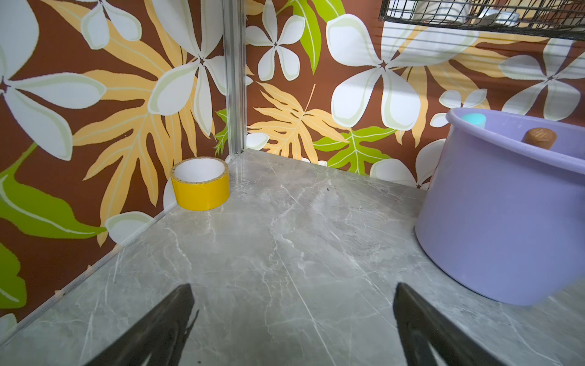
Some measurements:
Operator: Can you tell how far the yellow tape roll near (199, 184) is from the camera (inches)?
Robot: approx. 12.2 in
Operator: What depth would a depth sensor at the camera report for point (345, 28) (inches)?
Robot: approx. 15.8 in
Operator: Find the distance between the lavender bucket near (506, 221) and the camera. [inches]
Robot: approx. 8.1 in
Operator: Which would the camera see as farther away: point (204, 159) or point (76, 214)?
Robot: point (204, 159)
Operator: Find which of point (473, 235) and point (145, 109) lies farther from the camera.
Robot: point (145, 109)
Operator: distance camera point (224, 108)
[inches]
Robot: approx. 19.6 in
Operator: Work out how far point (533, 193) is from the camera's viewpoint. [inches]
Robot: approx. 7.2 in
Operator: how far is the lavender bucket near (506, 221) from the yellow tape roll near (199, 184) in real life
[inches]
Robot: approx. 14.6 in
